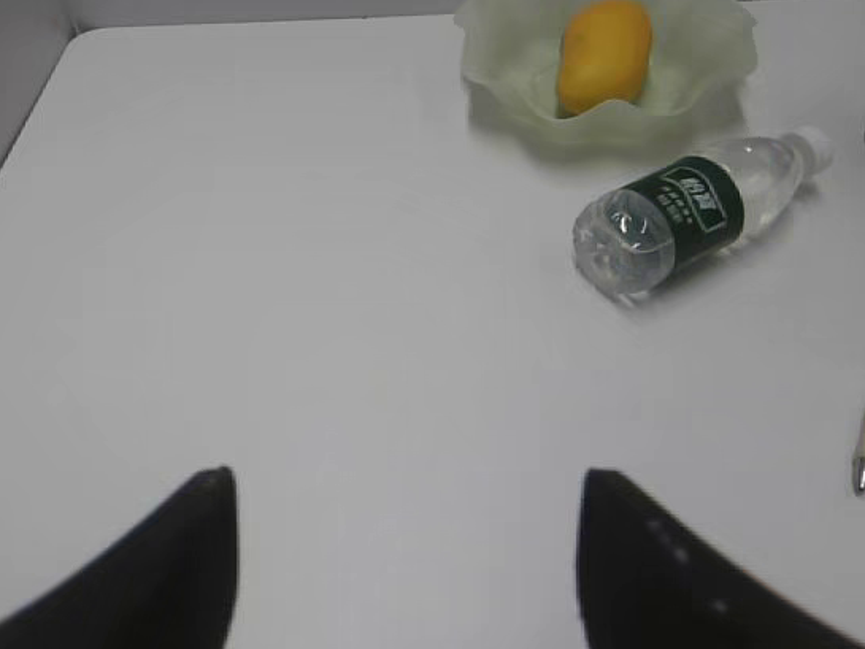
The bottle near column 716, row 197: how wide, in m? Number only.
0.054

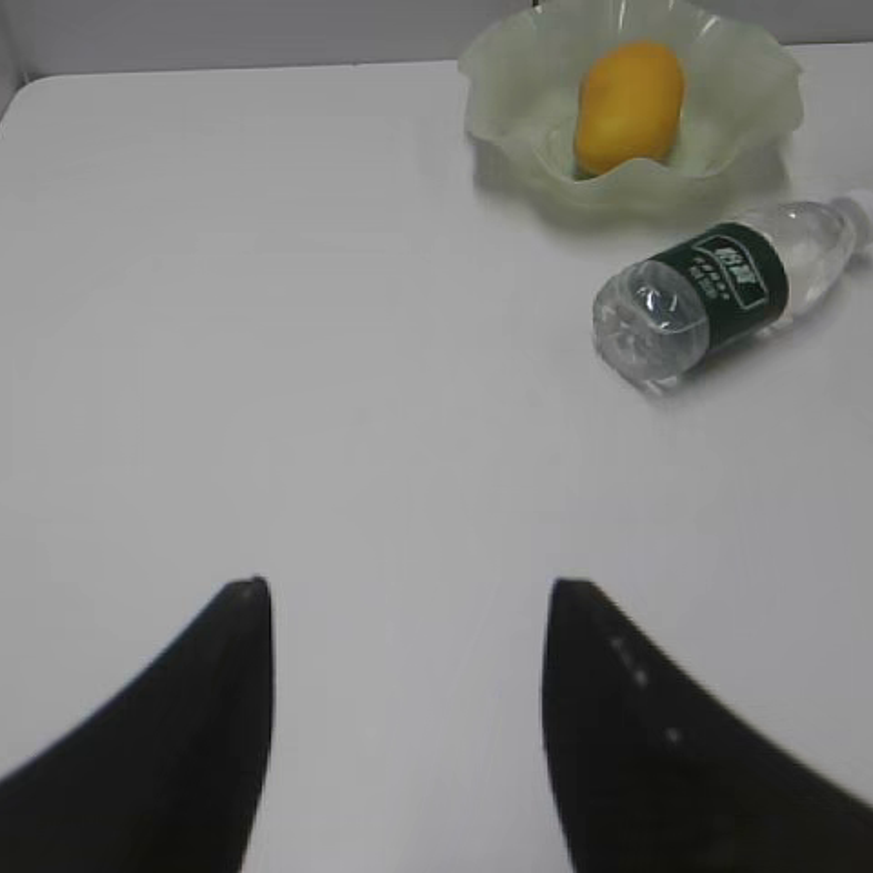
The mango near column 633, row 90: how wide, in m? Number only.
0.059

